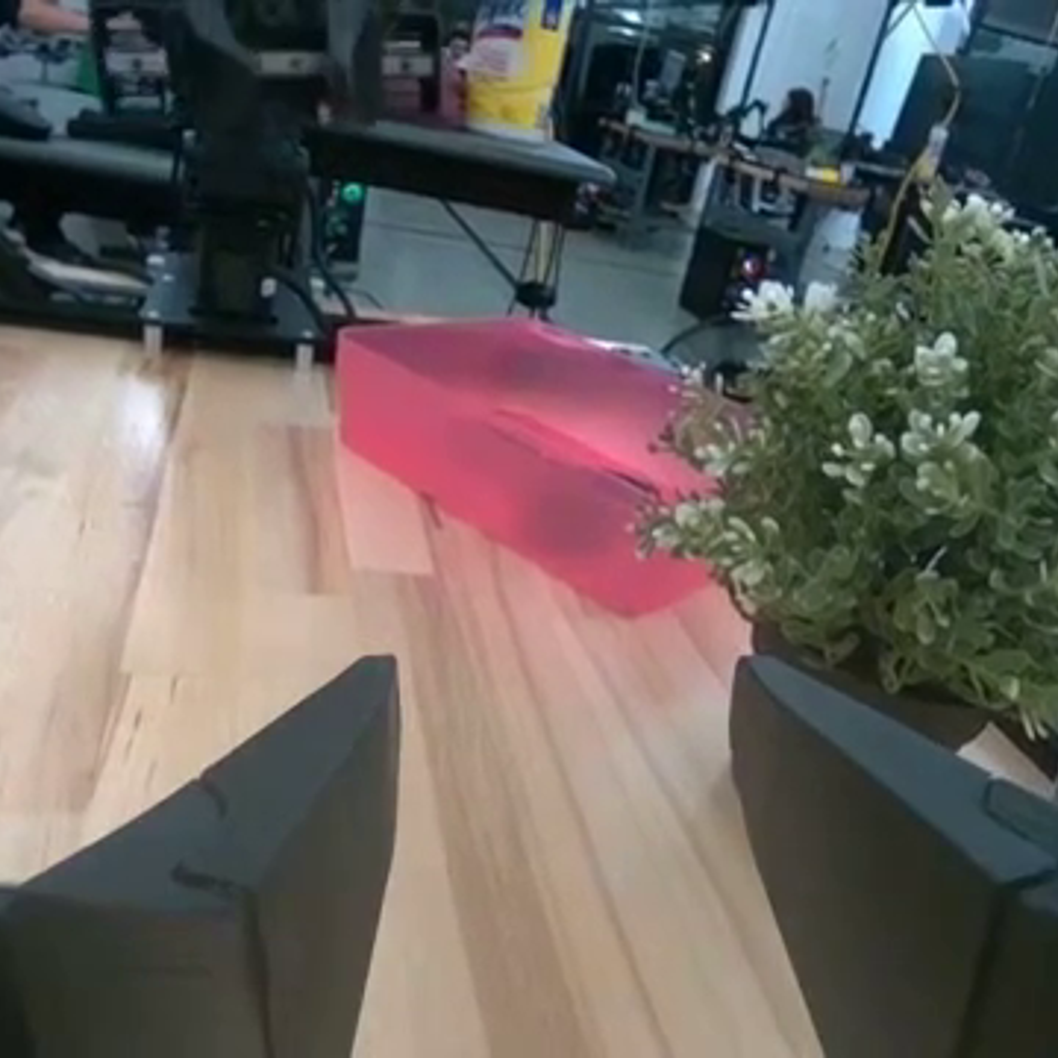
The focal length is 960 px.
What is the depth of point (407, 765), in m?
0.342
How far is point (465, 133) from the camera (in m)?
1.044
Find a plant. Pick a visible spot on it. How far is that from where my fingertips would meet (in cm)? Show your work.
Where the fingertips would meet: pixel (576, 697), depth ≈ 10.9 cm
Plant: pixel (1000, 512), depth ≈ 23.2 cm
Forward = object depth - fingertip depth = 23.2 - 10.9 = 12.3 cm
Right of the fingertips ≈ 11.6 cm
Down from the fingertips ≈ -2.4 cm
Distance = sqrt(forward^2 + right^2 + down^2) = sqrt(12.3^2 + 11.6^2 + (-2.4)^2) = 17.1 cm
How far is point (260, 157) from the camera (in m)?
0.644
